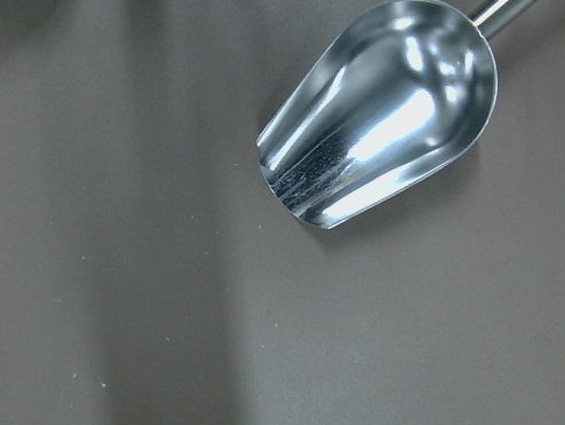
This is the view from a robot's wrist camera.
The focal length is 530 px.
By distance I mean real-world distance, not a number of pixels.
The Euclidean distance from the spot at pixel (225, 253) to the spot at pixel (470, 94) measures 0.175 m.
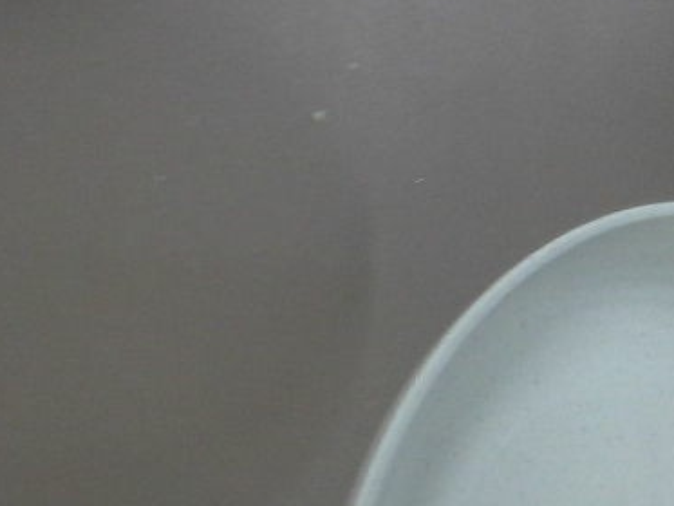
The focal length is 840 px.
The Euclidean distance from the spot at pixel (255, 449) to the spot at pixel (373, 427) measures 0.050 m.
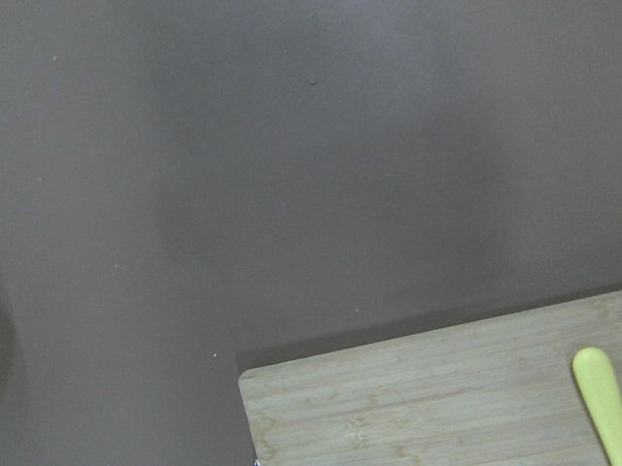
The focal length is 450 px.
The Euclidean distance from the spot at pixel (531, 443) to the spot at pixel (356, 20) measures 0.304 m.
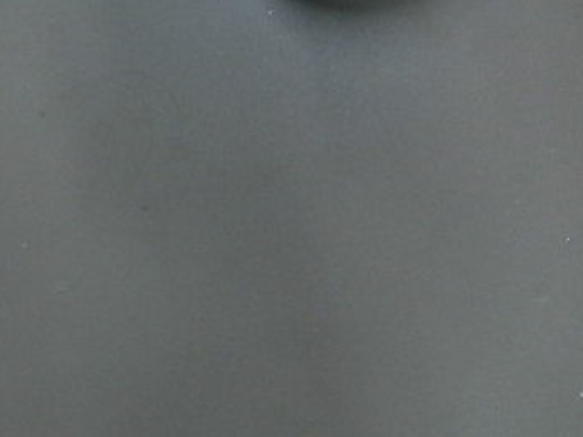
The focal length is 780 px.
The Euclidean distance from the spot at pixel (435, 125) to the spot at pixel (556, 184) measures 0.066 m.
